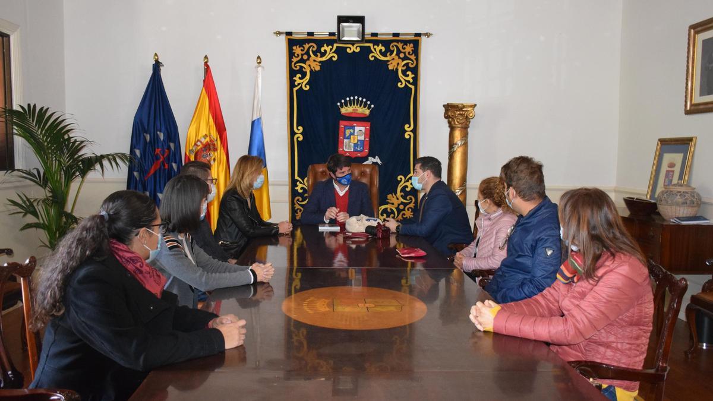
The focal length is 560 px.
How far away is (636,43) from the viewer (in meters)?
5.54

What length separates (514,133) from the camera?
5977 millimetres

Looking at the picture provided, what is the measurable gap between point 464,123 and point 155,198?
10.4ft

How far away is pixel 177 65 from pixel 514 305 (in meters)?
4.78

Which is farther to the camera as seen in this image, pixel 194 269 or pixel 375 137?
pixel 375 137

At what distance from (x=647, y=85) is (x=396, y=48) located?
247 centimetres

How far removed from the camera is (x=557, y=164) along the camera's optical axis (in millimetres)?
6000

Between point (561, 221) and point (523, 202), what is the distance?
68cm

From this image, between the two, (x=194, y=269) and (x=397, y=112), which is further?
(x=397, y=112)

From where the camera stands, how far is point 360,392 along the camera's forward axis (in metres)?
1.38

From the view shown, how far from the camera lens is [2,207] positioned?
4633 millimetres

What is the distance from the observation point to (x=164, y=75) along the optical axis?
5.80 m

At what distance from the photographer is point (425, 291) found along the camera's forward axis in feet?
7.70

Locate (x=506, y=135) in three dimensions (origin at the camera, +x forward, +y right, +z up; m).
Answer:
(5.97, 1.60, 0.69)

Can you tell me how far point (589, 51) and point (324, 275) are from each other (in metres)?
4.63

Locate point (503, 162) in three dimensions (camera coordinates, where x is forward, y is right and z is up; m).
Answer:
(6.00, 1.58, 0.41)

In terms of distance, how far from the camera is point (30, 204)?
4.49 m

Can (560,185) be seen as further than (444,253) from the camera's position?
Yes

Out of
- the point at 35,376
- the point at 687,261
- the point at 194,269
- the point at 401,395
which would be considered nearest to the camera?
the point at 401,395

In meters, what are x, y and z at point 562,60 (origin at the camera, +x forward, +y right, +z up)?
(5.91, 2.18, 1.48)

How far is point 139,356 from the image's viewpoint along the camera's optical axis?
4.99ft

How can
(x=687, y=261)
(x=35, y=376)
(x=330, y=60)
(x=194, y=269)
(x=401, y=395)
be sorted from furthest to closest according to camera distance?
(x=330, y=60), (x=687, y=261), (x=194, y=269), (x=35, y=376), (x=401, y=395)

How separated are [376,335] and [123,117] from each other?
16.1 ft
